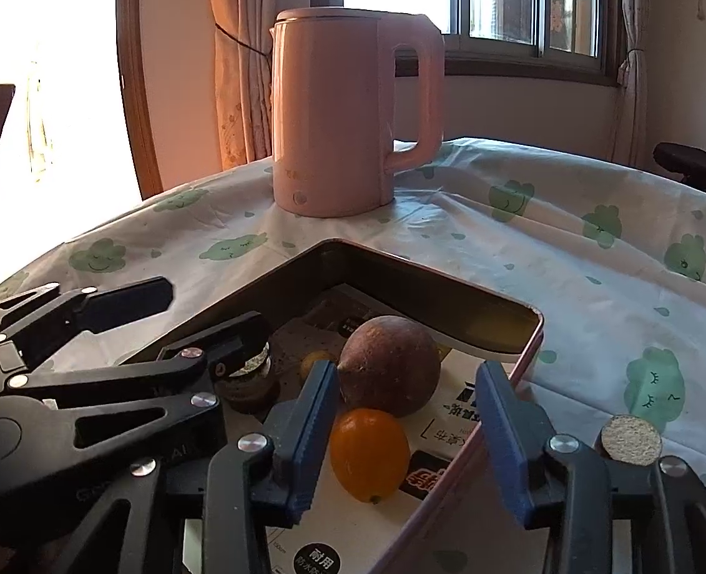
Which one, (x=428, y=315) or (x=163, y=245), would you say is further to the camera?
(x=163, y=245)

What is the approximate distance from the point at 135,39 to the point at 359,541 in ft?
3.60

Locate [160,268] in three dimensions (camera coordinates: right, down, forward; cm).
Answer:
(-18.3, -1.6, 33.0)

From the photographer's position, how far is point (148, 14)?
69.2 cm

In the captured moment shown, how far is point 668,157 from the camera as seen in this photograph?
1.33 m

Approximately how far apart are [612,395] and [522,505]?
15.4 centimetres

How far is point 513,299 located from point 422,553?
0.13 metres

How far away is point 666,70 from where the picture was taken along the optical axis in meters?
1.42

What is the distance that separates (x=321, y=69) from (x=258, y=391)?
29.0cm

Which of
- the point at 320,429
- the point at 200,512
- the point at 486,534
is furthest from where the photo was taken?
the point at 486,534

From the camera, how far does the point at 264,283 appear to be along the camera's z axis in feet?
0.73

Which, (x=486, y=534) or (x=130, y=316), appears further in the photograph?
(x=130, y=316)

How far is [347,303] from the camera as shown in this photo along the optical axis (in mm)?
259

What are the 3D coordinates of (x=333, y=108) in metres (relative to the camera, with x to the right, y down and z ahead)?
(-0.023, -0.170, 0.342)

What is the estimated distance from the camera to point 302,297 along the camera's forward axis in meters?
0.25

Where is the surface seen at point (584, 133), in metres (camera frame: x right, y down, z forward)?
(1.209, -0.818, 1.641)

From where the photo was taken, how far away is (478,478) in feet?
0.49

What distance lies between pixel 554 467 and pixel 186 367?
0.338ft

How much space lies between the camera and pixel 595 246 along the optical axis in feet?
0.93

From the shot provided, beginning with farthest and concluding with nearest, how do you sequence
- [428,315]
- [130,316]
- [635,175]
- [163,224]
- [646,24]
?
[646,24]
[163,224]
[635,175]
[428,315]
[130,316]

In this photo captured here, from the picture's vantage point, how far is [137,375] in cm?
10.0

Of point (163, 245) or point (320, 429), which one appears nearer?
point (320, 429)

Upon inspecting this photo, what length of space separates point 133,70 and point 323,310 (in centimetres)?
94.7
